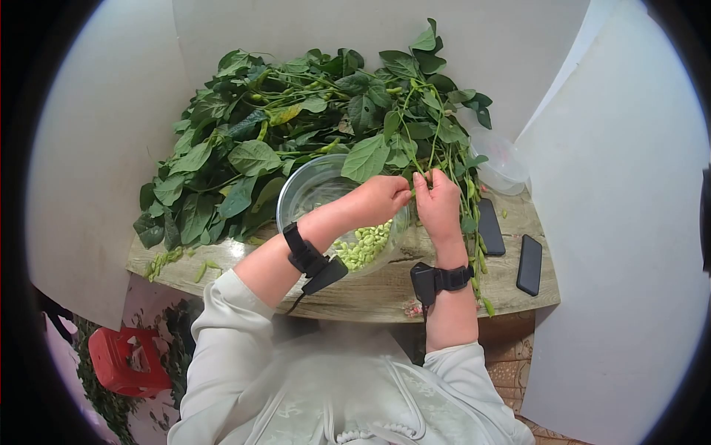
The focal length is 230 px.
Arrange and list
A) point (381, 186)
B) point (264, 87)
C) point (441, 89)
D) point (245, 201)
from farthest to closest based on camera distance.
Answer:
point (441, 89), point (264, 87), point (245, 201), point (381, 186)

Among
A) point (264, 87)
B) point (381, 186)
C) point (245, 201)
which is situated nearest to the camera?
point (381, 186)

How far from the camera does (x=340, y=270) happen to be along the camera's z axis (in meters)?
0.31

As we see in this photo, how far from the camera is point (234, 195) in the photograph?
0.38 metres

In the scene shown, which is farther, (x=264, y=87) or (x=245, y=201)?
(x=264, y=87)

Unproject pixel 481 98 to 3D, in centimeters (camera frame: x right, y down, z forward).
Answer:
(35.4, -39.4, 59.5)

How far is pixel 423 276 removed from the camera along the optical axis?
0.34 m

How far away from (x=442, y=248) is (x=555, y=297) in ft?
1.56

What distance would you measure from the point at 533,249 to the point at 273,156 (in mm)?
702

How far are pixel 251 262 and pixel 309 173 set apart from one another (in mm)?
240

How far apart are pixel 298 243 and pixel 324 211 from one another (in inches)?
2.06

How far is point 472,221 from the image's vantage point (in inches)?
18.18

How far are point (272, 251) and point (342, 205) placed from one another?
4.22 inches

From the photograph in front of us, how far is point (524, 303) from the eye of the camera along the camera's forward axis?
446 mm

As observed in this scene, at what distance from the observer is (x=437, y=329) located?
348 millimetres

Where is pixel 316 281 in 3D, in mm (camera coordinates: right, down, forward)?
(-79, 86, 312)

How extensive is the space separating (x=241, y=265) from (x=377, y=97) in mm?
402

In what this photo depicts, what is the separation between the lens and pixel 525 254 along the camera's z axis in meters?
0.51

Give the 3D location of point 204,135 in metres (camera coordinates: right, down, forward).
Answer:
(-0.449, -0.231, 0.456)

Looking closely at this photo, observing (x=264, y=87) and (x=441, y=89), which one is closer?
(x=264, y=87)

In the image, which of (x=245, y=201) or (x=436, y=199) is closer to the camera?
(x=436, y=199)

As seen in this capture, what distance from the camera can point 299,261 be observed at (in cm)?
27.4

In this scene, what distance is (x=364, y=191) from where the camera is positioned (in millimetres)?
301
